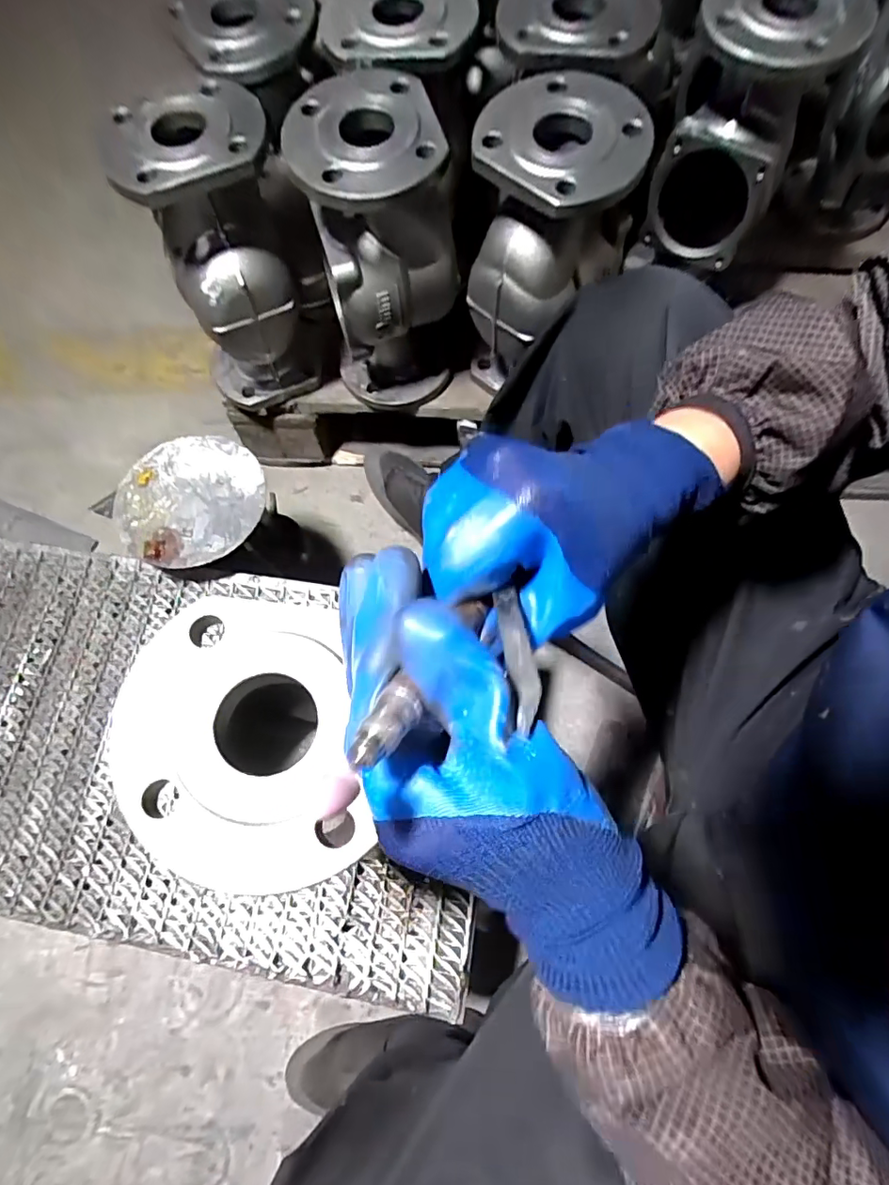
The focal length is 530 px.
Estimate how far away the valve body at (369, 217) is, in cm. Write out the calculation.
Endpoints: (339, 74), (433, 398)
Actual span ≈ 39.8 cm
Apparent span = √((433 - 339)² + (398 - 74)²) = 337 px
Depth = focal length · actual span / apparent span = 530 · 39.8 / 337 = 62.6 cm
